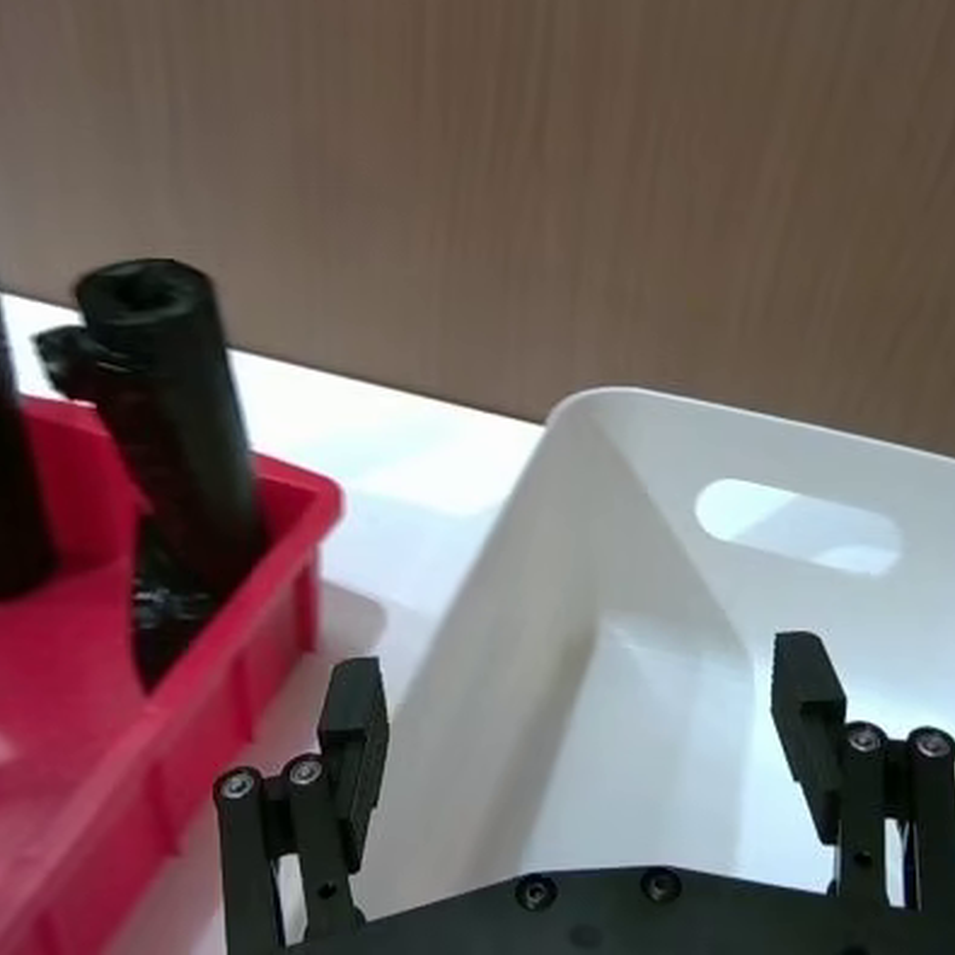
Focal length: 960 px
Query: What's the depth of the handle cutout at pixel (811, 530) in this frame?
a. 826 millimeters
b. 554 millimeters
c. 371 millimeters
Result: c. 371 millimeters
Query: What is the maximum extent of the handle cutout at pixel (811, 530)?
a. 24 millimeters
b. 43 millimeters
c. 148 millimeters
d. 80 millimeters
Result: d. 80 millimeters
